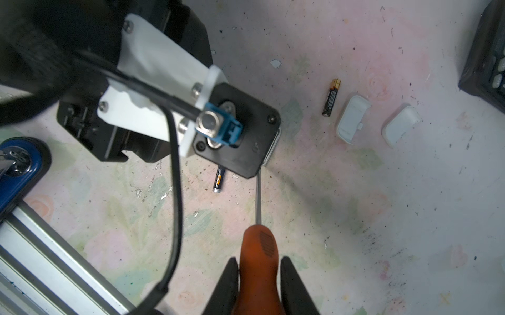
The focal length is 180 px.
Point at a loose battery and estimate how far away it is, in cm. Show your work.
Location: (331, 98)
Edges: (325, 116), (337, 79)
Size in pixels = √((337 − 325)² + (116 − 79)²) = 39 px
Physical size ≈ 4.6 cm
Depth = focal length × physical size / size in pixels = 180 × 4.6 / 39 = 21.2 cm
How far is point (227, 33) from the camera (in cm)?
20.6
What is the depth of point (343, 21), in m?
0.226
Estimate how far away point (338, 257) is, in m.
0.247
